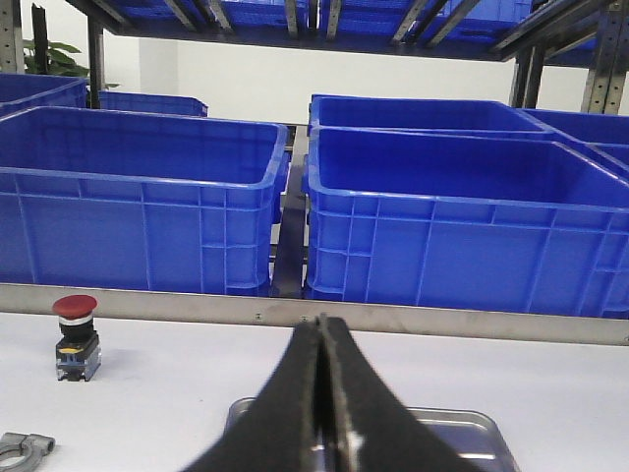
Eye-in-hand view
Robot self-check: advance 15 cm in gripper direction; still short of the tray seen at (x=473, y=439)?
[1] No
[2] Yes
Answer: 2
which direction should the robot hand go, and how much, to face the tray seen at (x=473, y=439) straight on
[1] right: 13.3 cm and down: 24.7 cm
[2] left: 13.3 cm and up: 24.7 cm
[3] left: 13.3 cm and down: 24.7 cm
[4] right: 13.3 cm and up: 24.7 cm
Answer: 1
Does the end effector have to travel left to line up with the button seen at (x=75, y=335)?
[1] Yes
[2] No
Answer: 1
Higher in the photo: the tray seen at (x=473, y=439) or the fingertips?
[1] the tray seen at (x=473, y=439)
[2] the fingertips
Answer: 2
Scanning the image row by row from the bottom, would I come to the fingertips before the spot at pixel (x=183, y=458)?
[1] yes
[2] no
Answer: 2
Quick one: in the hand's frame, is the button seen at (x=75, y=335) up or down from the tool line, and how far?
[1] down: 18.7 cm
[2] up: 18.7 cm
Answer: 1
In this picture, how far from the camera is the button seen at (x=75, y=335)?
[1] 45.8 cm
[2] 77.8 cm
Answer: 1
